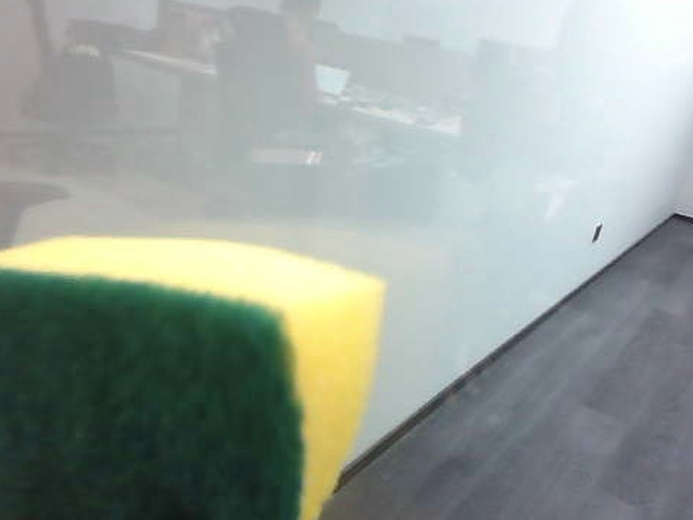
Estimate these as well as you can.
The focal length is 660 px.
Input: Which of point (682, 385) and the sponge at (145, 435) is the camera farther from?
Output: point (682, 385)
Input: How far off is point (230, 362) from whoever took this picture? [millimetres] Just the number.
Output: 96
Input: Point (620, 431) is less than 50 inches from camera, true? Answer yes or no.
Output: No.
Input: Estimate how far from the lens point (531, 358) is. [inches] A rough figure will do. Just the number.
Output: 107
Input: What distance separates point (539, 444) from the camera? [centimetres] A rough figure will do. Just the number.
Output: 212
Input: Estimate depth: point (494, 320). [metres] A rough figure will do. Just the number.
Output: 2.38
